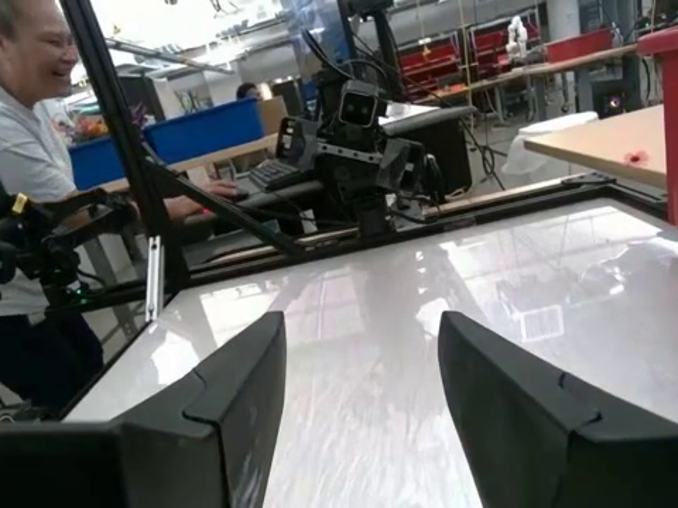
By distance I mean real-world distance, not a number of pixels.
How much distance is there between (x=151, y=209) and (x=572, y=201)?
0.628 metres

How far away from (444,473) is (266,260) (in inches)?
20.18

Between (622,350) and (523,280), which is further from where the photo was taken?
(523,280)

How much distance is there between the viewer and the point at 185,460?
0.155 feet

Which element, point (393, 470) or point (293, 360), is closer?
point (393, 470)

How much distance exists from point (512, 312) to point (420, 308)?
90mm

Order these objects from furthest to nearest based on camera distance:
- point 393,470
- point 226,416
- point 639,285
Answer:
point 639,285
point 393,470
point 226,416

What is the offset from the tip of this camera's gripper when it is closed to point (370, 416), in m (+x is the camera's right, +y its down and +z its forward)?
(0.018, 0.103, 0.233)

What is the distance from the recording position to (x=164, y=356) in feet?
1.729

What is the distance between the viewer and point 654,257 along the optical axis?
0.458 m

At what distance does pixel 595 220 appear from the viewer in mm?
574

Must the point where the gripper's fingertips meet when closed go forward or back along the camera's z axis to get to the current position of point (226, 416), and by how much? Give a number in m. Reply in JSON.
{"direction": "back", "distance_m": 0.049}

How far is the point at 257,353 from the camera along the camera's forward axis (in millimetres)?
80

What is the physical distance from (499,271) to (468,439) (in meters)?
0.452

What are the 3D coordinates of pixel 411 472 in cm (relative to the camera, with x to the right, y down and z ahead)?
(4.5, 13.6, 28.5)

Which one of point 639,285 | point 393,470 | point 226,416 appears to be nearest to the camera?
point 226,416

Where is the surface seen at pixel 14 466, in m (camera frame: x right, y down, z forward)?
(-0.026, 0.017, 0.035)

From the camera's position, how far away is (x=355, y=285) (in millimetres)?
575

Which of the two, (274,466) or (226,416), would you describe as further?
(274,466)

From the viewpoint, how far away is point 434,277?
1.775 ft

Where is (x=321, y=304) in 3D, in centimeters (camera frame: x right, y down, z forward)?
(-2.2, 6.0, 55.1)

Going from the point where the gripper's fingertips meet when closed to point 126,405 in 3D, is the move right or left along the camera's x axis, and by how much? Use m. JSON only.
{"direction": "left", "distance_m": 0.219}

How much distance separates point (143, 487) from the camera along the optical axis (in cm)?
3.8

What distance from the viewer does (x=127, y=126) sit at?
67.0 cm

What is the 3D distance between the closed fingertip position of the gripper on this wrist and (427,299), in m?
0.397

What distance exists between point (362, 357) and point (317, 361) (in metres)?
0.045

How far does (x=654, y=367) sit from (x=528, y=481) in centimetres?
31.3
